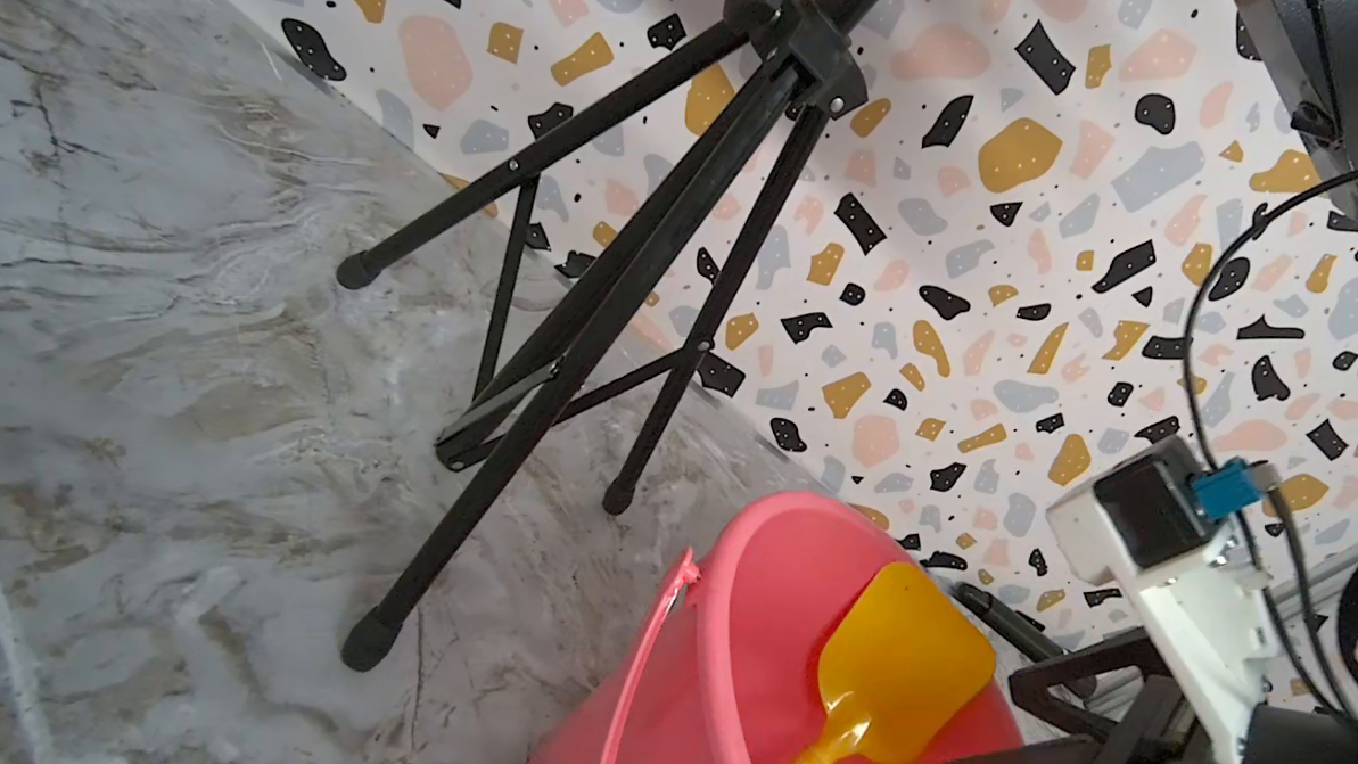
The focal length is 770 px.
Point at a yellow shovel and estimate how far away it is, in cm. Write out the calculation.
Pixel: (903, 664)
Edges: (818, 671), (914, 761)
Apparent size = √((914 - 818)² + (761 - 671)²) = 132 px
Real size ≈ 6.5 cm
Depth = focal length × real size / apparent size = 770 × 6.5 / 132 = 37.9 cm
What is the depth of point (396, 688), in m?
0.353
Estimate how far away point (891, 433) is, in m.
0.764
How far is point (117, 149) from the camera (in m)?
0.402
